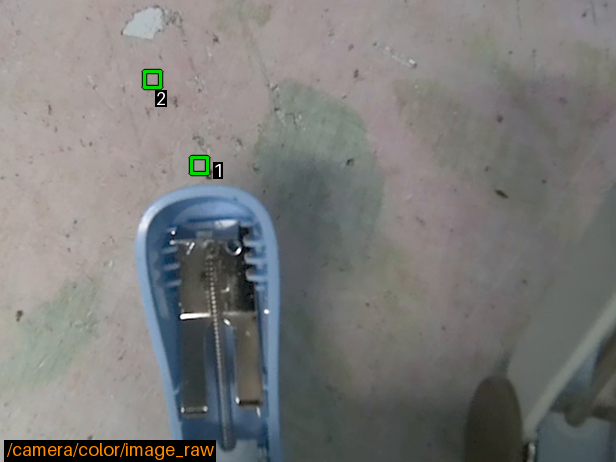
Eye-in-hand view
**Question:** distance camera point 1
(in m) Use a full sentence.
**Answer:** Seen from the camera, point 1 lies at a depth of 0.149m.

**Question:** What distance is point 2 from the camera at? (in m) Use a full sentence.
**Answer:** Point 2 lies at roughly 0.154m from the camera.

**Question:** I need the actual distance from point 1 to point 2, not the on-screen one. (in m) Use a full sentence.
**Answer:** The estimated distance from point 2 to point 1 is 0.029m.

